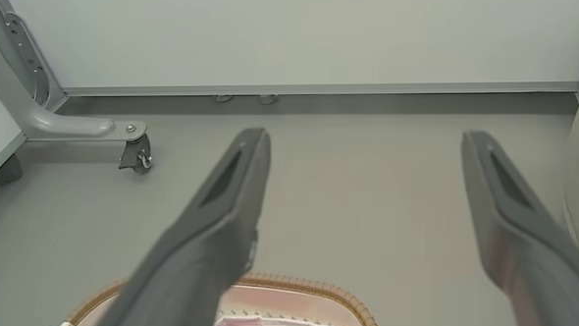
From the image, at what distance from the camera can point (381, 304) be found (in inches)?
24.38

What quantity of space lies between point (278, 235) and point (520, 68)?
48.1 cm

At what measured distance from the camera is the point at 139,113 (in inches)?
42.60

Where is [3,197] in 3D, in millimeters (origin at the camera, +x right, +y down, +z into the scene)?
(-525, 63, 952)

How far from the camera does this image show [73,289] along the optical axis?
752mm

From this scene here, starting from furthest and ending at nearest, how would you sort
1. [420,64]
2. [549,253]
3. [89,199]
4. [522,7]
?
1. [89,199]
2. [420,64]
3. [522,7]
4. [549,253]

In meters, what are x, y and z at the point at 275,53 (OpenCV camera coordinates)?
(-0.023, -0.197, 0.859)

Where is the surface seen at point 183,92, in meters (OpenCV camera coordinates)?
(-0.209, -0.142, 0.989)

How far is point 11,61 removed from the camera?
0.955 meters

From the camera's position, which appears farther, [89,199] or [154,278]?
[89,199]

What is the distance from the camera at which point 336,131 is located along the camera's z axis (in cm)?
90.7

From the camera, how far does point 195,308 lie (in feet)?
0.258

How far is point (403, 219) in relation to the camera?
714 mm

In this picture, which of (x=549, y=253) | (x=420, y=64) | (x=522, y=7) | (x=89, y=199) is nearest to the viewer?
(x=549, y=253)

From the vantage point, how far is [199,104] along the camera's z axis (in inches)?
42.05

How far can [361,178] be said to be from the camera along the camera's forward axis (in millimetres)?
800

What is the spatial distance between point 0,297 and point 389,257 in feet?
1.904

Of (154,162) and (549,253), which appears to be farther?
(154,162)

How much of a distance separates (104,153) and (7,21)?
300 mm

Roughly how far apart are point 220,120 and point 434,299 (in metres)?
0.579

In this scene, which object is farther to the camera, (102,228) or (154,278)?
(102,228)

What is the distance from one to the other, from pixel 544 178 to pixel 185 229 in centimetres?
74.7

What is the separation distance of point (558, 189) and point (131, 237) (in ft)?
2.206
